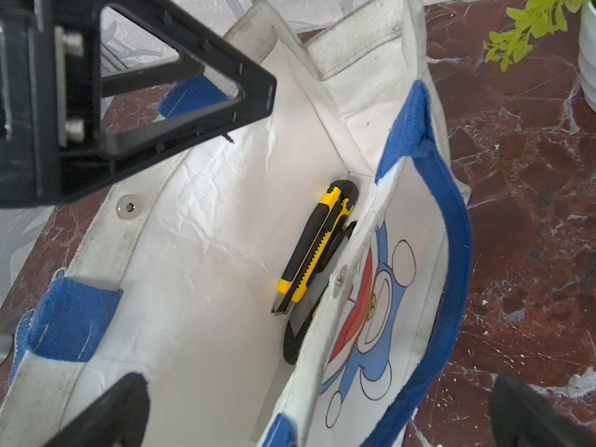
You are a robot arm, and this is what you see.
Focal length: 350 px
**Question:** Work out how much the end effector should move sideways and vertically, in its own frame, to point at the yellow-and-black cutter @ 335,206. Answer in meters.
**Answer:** right 0.020 meters, then down 0.099 meters

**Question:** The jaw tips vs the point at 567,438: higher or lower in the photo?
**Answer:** higher

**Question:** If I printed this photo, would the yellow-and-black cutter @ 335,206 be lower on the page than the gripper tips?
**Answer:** no

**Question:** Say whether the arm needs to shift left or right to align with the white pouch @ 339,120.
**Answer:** right

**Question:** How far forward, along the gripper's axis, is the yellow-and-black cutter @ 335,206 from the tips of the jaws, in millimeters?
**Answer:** 276 millimeters

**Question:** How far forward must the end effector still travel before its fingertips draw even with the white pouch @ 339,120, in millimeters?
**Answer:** 194 millimeters

